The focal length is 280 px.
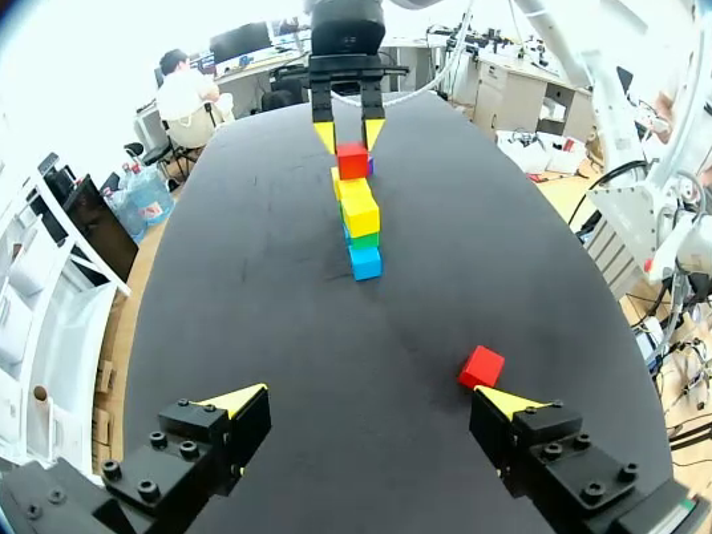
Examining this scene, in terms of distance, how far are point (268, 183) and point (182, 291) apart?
0.240 m

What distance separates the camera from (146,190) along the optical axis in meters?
1.526

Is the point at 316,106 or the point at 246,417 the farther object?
the point at 316,106

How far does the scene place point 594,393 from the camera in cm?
20.1

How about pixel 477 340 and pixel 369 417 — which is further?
pixel 477 340

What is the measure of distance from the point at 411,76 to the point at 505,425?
331.0 centimetres

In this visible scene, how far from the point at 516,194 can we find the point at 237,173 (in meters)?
0.524

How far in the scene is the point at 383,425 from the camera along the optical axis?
221 millimetres

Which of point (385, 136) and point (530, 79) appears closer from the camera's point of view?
point (385, 136)

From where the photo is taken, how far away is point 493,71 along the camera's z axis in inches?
59.43

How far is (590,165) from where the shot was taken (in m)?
1.986

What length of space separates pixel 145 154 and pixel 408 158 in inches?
96.55

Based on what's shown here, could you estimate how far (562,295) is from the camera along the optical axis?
284 mm

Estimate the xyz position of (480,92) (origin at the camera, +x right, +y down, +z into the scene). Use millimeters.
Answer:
(981, -1453, 1800)

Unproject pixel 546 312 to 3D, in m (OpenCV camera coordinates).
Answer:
(0.225, 0.050, 0.272)

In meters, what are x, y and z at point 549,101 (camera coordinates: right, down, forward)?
(1.616, -1.472, 1.661)

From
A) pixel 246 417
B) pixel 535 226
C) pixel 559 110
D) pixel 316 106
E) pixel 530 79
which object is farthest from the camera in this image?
pixel 559 110

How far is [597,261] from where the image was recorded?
53.4 cm

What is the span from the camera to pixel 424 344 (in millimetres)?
267

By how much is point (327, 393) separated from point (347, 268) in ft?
0.489

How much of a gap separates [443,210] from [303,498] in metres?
0.394

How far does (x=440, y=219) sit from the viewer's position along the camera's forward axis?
1.236 feet

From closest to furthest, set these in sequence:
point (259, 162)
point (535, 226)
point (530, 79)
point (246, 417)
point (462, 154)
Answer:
point (246, 417) → point (535, 226) → point (462, 154) → point (259, 162) → point (530, 79)
